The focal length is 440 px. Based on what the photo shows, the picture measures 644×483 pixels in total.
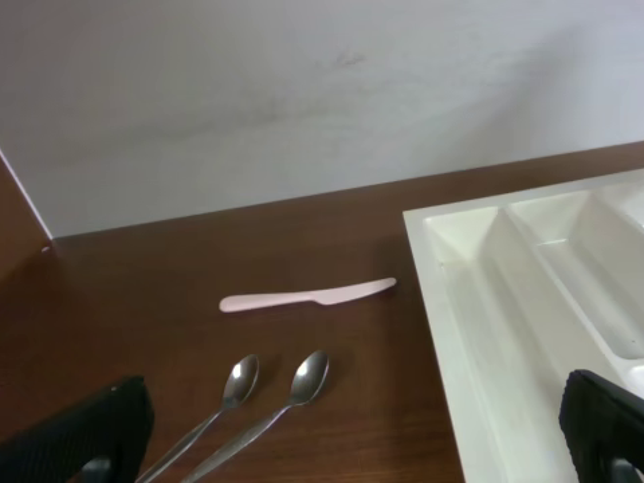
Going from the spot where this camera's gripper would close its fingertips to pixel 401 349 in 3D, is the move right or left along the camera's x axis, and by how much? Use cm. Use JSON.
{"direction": "right", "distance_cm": 5.5}

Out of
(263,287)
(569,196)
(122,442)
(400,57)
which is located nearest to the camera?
(122,442)

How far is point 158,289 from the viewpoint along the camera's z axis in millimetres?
508

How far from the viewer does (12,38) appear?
59.3 cm

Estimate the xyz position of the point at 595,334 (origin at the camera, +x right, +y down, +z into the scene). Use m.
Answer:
(0.158, 0.054, 0.238)

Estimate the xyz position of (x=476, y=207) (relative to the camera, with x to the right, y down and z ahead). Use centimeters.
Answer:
(14.5, -3.2, 39.7)

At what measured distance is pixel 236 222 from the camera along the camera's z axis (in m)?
0.62

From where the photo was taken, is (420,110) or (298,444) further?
(420,110)

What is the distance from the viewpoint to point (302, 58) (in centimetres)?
55.8

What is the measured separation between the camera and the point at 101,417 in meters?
0.08

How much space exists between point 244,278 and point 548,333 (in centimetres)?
30.8

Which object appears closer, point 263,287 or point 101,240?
point 263,287

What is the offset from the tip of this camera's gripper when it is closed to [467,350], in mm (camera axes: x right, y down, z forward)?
(102, 48, 224)

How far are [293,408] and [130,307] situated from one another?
0.843 feet

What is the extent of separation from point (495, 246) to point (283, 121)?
0.34 m

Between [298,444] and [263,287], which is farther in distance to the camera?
[263,287]

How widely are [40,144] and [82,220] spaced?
0.12m

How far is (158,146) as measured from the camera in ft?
2.09

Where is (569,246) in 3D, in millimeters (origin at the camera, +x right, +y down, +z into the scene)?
(234, 4, 391)

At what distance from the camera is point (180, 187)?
0.66 m

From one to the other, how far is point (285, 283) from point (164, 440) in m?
0.18

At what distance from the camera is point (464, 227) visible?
40.2 cm

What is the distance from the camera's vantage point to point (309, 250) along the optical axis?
0.50 m

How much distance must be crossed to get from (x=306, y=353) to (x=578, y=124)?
0.47m

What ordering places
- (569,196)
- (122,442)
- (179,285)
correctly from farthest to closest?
(179,285) → (569,196) → (122,442)

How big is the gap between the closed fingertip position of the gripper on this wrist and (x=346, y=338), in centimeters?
26.8

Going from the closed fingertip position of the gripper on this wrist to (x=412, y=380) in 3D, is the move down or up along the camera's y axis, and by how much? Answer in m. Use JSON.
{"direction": "down", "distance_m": 0.065}
